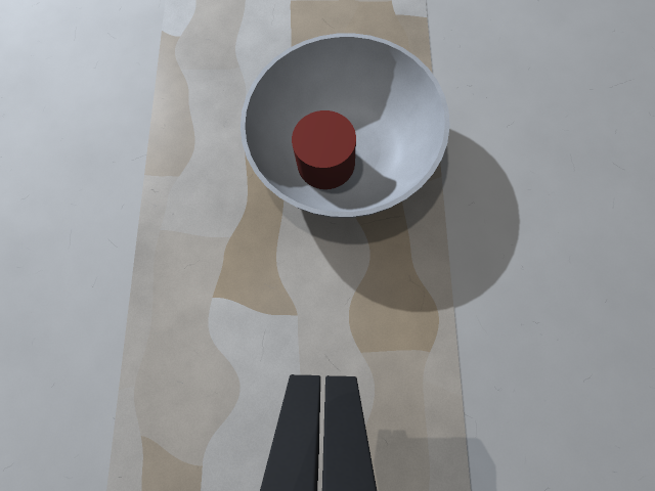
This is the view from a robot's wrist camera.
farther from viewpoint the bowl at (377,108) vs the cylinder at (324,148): bowl
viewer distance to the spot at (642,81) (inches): 12.6
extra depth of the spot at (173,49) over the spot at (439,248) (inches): 2.2
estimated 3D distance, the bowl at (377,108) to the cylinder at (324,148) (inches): 2.7
